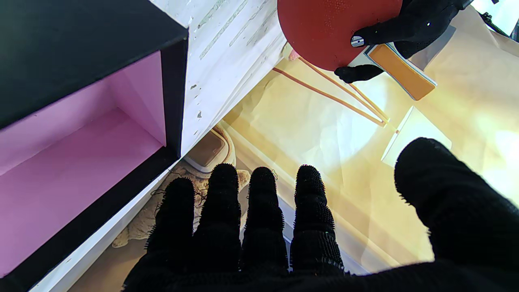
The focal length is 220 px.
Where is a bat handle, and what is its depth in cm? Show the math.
Position in the image: (382, 54)
Opposite edges: (374, 45), (427, 93)
Size in the image = √((427 − 374)² + (93 − 45)²) = 72 px
Real size ≈ 9.3 cm
Depth = focal length × real size / size in the image = 220 × 9.3 / 72 = 28.4 cm
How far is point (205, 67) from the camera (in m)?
0.293
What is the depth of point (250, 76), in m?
0.485
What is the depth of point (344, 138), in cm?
61.5
